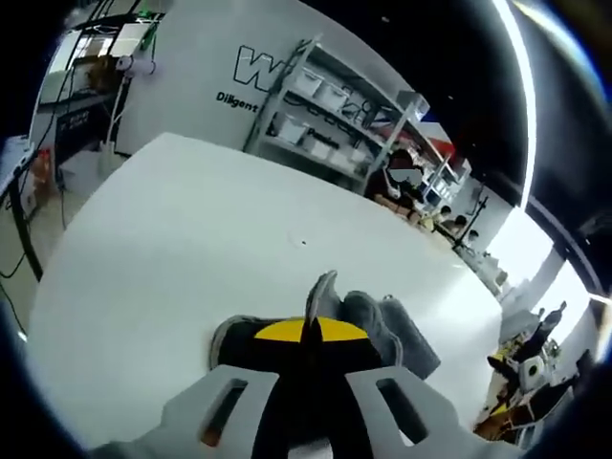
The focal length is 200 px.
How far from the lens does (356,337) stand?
0.266 ft

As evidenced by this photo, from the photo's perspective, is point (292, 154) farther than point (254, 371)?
Yes

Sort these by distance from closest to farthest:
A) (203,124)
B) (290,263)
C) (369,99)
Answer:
(290,263)
(203,124)
(369,99)

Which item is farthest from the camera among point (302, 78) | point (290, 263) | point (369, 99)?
point (369, 99)

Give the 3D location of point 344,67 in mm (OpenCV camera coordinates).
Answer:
(381, -1748, 1642)

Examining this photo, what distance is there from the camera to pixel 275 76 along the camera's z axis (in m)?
1.888

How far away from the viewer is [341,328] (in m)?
0.090

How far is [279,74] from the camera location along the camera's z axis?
1885 mm

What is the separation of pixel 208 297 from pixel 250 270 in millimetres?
66

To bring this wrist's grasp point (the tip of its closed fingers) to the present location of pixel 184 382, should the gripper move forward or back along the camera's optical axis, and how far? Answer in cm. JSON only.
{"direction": "back", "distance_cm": 3.5}

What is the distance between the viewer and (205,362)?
0.368 ft

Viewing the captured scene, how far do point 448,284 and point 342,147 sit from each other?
2.287m

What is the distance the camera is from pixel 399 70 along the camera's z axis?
86.05 inches

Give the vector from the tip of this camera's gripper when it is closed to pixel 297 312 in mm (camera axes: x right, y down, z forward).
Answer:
(-10, 37, 81)

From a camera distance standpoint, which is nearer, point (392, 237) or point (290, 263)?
point (290, 263)

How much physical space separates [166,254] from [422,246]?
898 mm

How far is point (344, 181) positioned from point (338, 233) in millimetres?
2697

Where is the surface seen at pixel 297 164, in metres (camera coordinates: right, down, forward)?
(-0.155, -0.878, 2.646)

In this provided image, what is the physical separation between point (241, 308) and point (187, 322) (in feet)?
0.182

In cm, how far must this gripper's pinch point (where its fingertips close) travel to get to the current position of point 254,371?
6.6

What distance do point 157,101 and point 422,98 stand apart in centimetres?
333.9

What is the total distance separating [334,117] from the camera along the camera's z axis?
2459 mm

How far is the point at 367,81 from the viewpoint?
1.765 metres

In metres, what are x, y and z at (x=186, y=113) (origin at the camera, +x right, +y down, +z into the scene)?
(-1.403, -1.338, 1.731)

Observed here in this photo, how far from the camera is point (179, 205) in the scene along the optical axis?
0.810 feet

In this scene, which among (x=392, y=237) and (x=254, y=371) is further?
(x=392, y=237)

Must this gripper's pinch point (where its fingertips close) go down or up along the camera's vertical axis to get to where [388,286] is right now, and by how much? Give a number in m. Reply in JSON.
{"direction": "down", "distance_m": 0.055}
